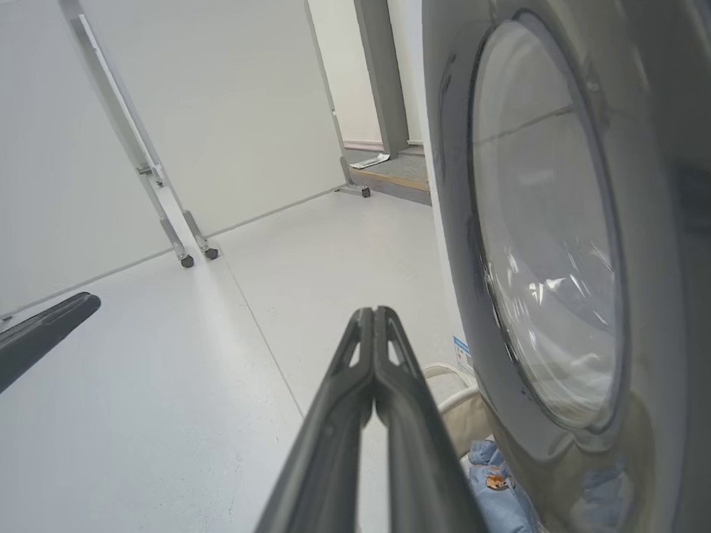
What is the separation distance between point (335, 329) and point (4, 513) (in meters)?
0.820

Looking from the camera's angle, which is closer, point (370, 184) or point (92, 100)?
point (92, 100)

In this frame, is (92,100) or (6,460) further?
(92,100)

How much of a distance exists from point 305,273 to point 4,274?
54.39 inches

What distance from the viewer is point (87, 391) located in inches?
42.02

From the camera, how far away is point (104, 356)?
1224 millimetres

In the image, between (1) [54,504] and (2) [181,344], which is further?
(2) [181,344]

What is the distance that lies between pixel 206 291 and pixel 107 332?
0.362 m

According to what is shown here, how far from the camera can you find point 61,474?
31.84 inches

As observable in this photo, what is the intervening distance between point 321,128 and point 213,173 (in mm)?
626

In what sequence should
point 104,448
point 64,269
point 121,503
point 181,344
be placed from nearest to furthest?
point 121,503
point 104,448
point 181,344
point 64,269

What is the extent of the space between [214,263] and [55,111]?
86.9 centimetres

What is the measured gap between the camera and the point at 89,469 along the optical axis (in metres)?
0.809

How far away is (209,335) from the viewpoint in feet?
3.942

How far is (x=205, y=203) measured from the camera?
1.858 metres

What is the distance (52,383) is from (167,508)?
29.15 inches

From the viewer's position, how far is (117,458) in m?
0.820

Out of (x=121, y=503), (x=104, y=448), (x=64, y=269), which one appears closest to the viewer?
(x=121, y=503)

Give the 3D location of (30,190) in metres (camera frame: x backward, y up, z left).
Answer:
(-1.573, 0.324, 1.389)

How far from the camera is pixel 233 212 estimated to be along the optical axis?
198.1cm

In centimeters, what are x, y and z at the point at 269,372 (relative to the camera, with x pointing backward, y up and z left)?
(-97.6, -28.0, 22.8)

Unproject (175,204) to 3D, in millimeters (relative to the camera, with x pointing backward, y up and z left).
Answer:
(-1813, 303, 878)

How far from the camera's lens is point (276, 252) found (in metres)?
1.723
